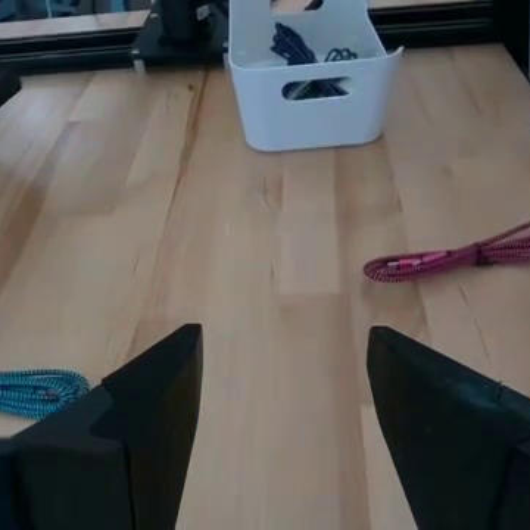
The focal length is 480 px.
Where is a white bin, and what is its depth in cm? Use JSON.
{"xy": [302, 124], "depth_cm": 41.2}
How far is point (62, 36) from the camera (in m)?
0.62
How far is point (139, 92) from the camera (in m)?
0.54
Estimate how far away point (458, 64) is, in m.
0.51
